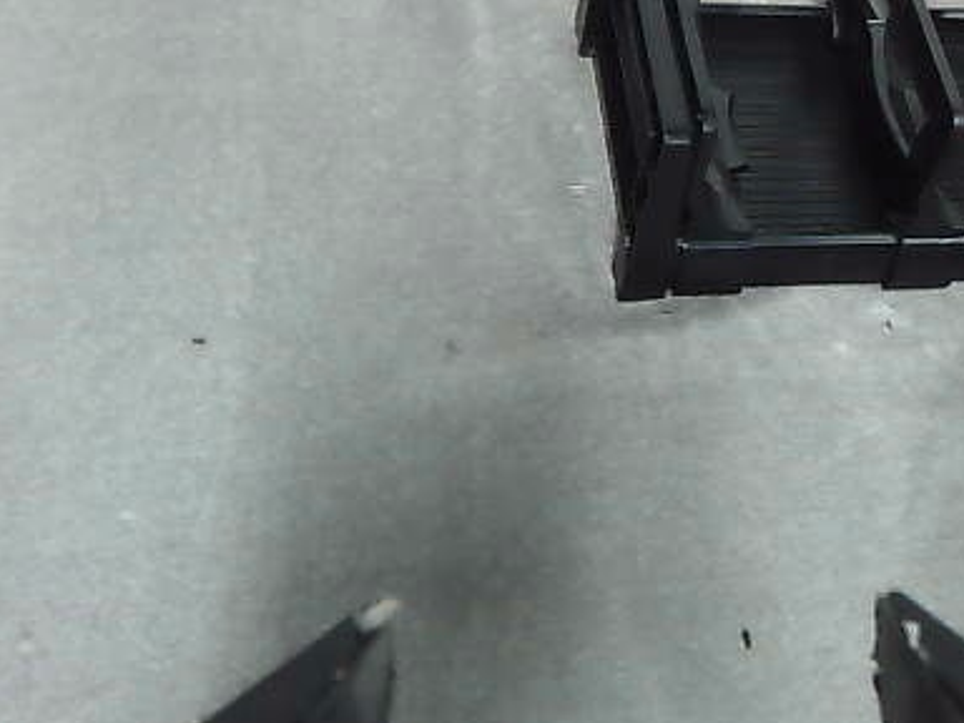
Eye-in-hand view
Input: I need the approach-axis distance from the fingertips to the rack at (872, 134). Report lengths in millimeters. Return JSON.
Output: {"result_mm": 308}
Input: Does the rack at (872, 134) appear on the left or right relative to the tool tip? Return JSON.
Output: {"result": "right"}
